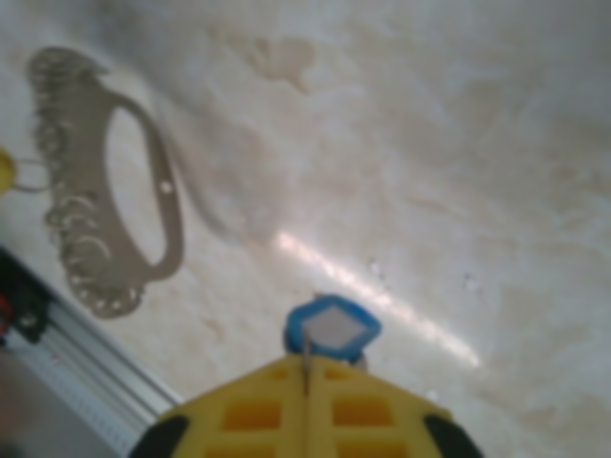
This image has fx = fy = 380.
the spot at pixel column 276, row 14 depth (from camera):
20.7 cm
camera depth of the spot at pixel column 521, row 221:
17.8 cm
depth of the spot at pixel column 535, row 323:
18.6 cm
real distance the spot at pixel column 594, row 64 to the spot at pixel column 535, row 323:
11.9 cm
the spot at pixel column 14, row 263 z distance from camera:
38.8 cm
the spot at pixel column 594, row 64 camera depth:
15.4 cm
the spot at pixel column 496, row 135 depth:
17.5 cm
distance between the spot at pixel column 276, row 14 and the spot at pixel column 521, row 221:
16.9 cm
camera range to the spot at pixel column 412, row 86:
18.6 cm
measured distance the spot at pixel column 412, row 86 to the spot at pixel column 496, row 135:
4.7 cm
